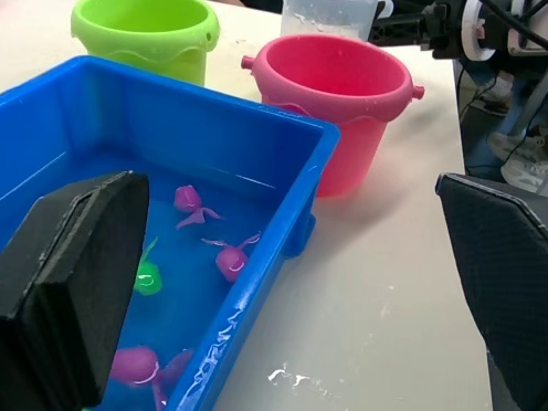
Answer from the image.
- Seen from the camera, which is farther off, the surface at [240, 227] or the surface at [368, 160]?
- The surface at [368, 160]
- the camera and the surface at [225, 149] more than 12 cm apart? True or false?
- True
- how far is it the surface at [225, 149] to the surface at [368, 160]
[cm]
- 11.0 cm
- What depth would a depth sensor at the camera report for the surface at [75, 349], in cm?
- 6.3 cm
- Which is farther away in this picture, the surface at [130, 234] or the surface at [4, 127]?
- The surface at [4, 127]
